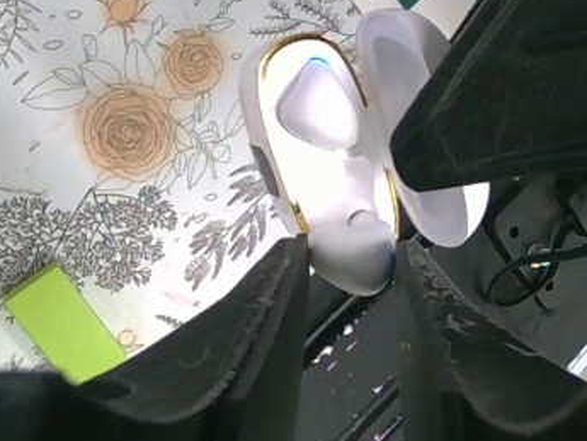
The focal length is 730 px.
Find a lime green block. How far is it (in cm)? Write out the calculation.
Pixel: (63, 324)
Opposite edges: (38, 348), (91, 308)
Size in pixels = √((91 − 38)² + (348 − 308)²) = 66 px
True size ≈ 2.6 cm
Distance from the camera = focal length × true size / size in pixels = 730 × 2.6 / 66 = 28.8 cm
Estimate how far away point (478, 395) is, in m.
0.071
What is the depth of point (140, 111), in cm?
32.1
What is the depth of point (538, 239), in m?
0.407
